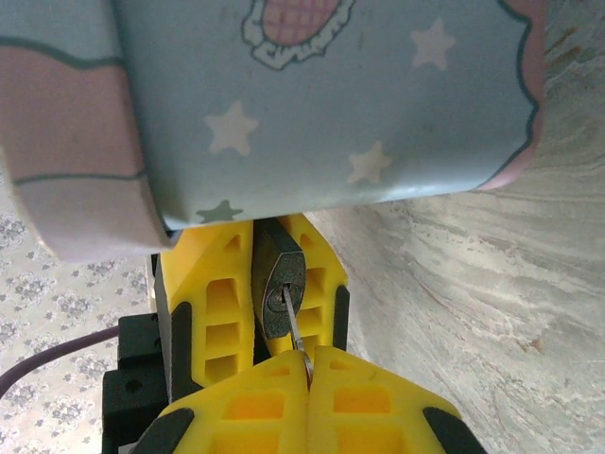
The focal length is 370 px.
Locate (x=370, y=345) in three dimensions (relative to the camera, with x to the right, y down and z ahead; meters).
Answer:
(0.062, 0.111, 0.346)

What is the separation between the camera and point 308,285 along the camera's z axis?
0.413 feet

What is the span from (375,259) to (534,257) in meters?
0.142

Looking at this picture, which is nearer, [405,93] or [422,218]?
[405,93]

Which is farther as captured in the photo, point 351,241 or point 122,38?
point 351,241

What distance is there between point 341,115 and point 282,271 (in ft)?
0.178

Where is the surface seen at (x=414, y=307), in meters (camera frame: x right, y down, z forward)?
(0.060, 0.043, 0.199)

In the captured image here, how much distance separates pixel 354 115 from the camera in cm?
6.3

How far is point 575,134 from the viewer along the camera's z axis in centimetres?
7.5

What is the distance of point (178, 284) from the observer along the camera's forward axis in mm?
106

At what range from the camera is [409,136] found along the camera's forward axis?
6.6 cm

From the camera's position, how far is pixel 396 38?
0.060 m

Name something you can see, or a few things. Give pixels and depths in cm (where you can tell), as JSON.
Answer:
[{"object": "thin silvery key", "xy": [295, 333]}, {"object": "tiny black padlock", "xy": [282, 285], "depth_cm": 10.7}]

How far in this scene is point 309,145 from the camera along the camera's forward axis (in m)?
0.062

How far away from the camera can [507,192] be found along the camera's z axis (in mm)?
101

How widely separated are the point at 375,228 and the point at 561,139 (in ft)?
0.464

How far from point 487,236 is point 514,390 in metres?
0.059

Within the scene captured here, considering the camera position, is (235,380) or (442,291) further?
(442,291)
